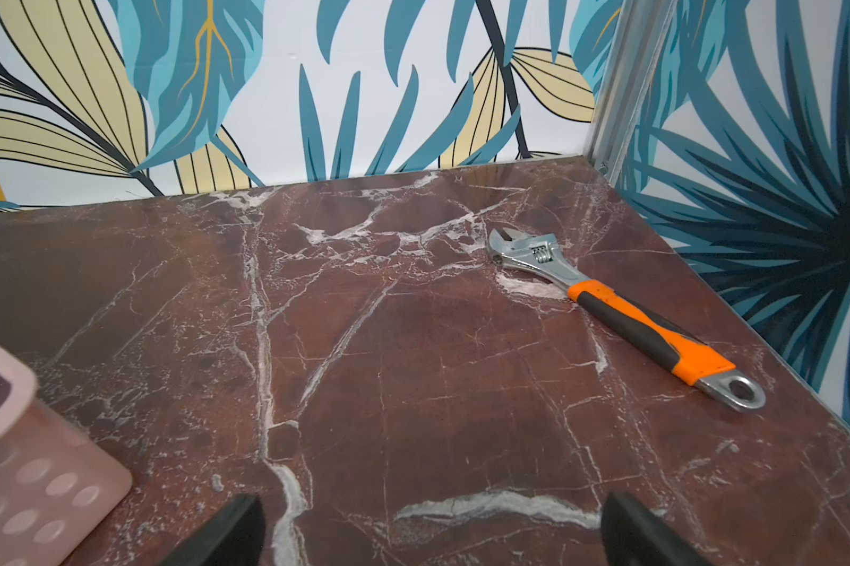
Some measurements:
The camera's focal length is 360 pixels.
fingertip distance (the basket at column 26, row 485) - 0.161 metres
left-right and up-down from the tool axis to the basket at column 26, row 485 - left by 0.155 metres, down by 0.030 metres
